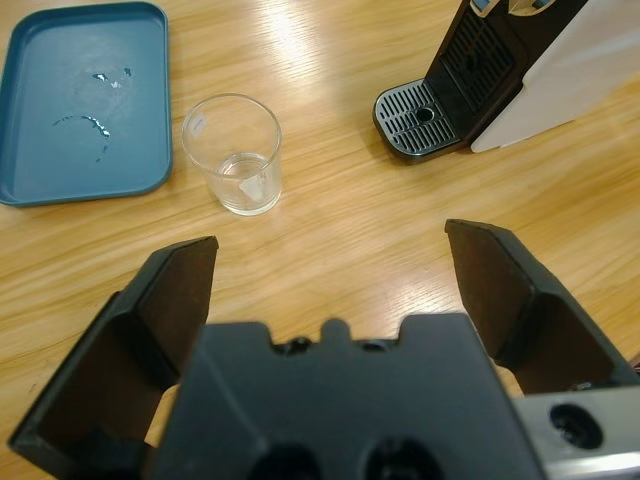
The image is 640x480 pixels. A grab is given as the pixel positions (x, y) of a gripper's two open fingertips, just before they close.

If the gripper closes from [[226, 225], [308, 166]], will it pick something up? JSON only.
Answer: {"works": false, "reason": "slips"}

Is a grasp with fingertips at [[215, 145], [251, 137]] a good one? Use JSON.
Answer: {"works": false, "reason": "too_narrow"}

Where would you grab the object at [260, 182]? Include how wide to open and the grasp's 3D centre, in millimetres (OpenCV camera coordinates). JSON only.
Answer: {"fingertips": [[180, 158], [286, 135]], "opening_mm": 90, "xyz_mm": [-77, -95, 251]}

